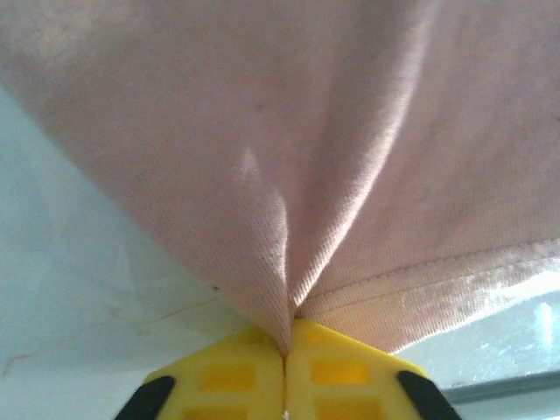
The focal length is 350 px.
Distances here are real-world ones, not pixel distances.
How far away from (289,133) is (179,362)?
5.2 centimetres

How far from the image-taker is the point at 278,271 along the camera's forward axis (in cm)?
8.0

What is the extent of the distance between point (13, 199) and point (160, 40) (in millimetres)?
40

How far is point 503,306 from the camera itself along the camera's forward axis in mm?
99

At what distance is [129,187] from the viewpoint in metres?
0.067

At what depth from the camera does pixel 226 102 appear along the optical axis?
6.6 centimetres

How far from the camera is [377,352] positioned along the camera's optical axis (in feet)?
0.235

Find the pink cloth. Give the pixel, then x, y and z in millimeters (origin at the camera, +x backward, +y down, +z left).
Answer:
(289, 289), at (-83, 19, -2)

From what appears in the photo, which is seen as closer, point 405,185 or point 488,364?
point 405,185

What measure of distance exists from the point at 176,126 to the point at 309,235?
0.037 m

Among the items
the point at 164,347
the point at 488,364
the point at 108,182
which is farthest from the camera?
the point at 488,364

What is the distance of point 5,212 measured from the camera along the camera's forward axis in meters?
0.064

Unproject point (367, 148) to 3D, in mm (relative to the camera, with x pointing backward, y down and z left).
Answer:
(-72, -13, -18)

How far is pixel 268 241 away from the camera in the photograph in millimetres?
77

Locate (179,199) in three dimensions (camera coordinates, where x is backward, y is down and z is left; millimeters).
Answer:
(-71, -2, 21)

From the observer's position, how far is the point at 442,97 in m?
0.073

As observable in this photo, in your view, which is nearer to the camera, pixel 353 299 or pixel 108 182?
pixel 108 182
